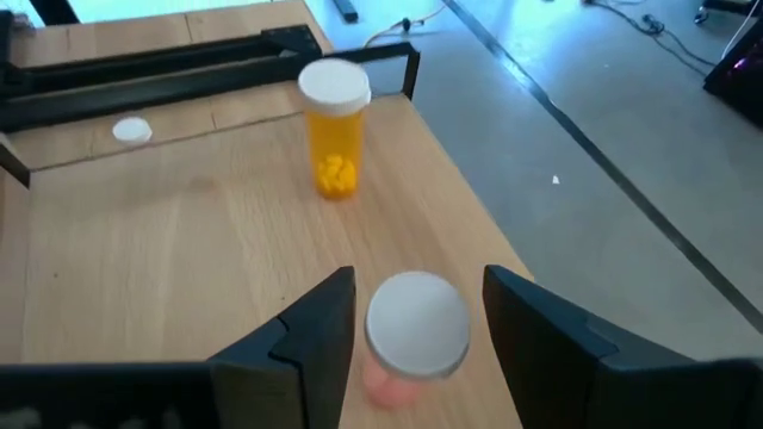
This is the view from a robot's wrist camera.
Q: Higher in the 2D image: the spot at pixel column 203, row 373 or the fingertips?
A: the fingertips
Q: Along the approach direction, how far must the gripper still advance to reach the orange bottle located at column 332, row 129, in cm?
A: 5.8 centimeters
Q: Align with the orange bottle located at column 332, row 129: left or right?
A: left
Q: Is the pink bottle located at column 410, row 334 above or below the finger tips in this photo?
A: below
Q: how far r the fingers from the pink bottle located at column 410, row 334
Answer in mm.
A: 21 millimeters
